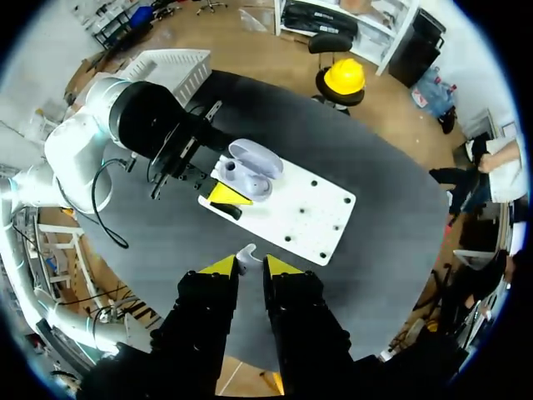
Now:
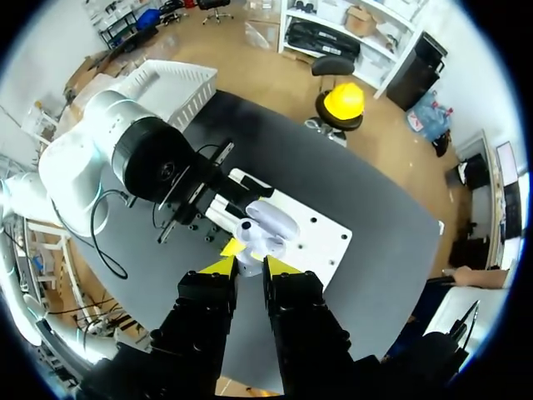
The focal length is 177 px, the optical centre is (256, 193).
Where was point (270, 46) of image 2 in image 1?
[267, 29]
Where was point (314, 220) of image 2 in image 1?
[315, 183]
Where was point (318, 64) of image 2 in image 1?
[314, 42]
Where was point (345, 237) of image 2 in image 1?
[348, 200]
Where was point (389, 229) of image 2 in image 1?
[395, 196]
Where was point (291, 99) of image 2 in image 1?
[291, 79]
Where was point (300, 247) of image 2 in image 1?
[301, 211]
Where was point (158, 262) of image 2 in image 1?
[163, 237]
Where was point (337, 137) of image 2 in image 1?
[340, 112]
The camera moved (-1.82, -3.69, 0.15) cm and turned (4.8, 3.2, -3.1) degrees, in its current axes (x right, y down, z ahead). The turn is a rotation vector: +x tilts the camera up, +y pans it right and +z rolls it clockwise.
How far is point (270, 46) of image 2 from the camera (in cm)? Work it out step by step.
Same point in image 1: (267, 29)
Lens distortion: too large to triangulate
Depth by eye ≈ 144.3 cm
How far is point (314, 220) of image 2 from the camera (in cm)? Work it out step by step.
Same point in image 1: (315, 183)
Lens distortion: small
Without the rotation = (315, 183) rotated by (-4.8, -3.2, 3.1) degrees = (304, 201)
Shift in y = 201 − 220 = -19 px
Pixels from centre = 201 − 193 = 8 px
Depth = (focal length × move down − pixels from centre × move ahead) / shift = (177 × (-3.69) − 8 × 0.15) / (-19) = (-653.13 − 1.2) / (-19) = -654.33 / (-19) = 34.4 cm
